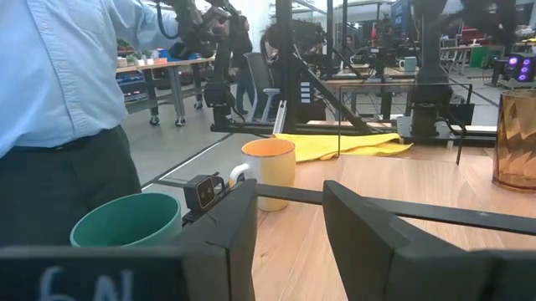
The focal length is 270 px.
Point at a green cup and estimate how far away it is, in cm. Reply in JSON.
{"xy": [136, 221], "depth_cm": 27.4}
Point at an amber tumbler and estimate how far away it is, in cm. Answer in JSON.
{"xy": [514, 160], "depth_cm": 44.9}
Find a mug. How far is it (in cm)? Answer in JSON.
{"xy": [280, 154], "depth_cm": 40.9}
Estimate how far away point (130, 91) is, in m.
4.10
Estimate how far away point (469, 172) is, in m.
0.52
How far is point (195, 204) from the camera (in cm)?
44.1
